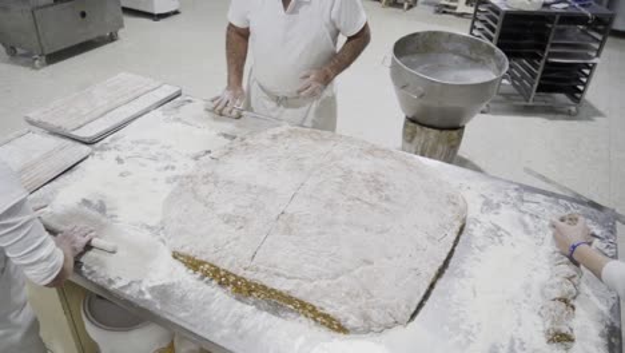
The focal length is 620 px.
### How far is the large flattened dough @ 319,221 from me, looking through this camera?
192 cm

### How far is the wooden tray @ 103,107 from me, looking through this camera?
255 cm

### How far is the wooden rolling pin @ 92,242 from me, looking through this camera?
191 cm

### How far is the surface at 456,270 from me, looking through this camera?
188 cm

